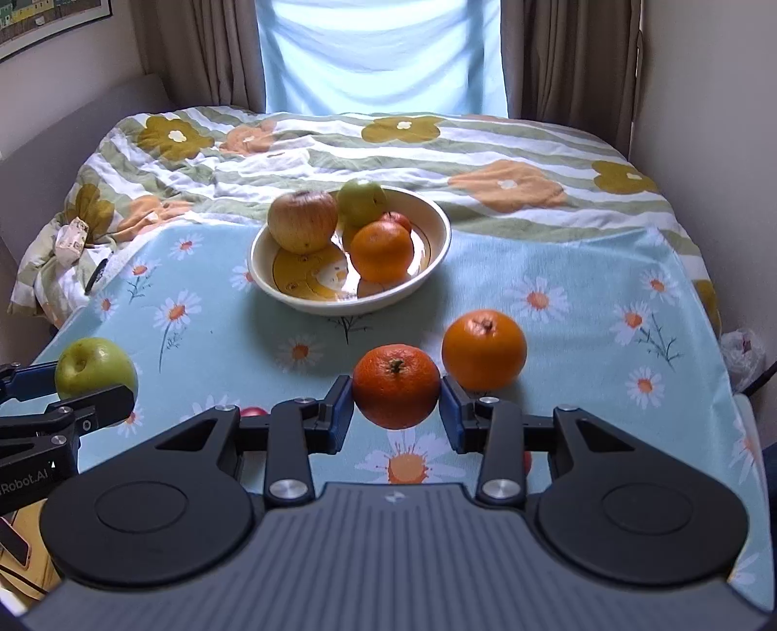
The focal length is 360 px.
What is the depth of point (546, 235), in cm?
68.3
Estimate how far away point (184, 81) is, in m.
1.310
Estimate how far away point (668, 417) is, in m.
0.218
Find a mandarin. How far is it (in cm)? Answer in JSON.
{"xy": [396, 386], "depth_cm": 12.8}
